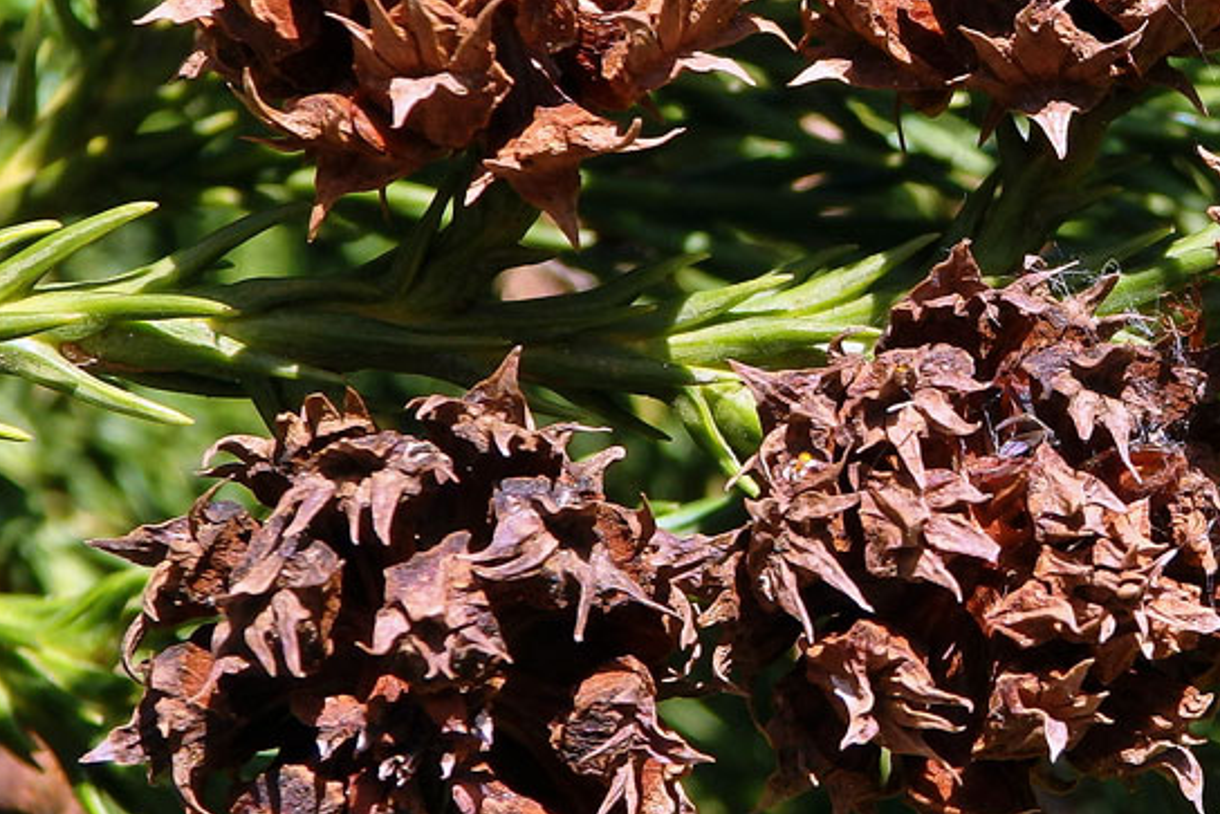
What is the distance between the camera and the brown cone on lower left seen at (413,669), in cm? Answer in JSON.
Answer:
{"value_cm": 9.5}
